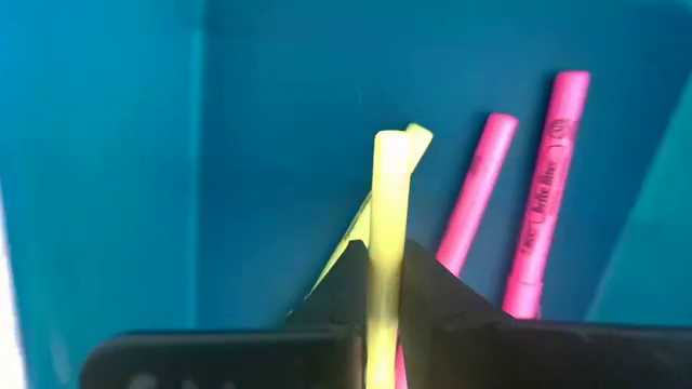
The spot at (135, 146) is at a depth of 4.7 inches.
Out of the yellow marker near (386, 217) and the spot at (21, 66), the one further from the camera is the spot at (21, 66).
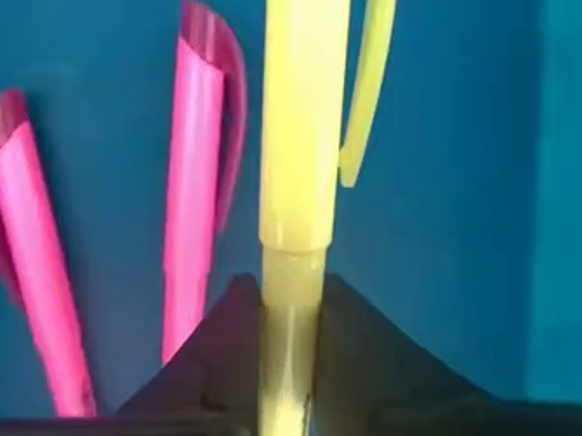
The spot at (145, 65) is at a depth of 5.2 inches.
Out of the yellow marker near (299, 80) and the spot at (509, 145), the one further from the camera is the spot at (509, 145).
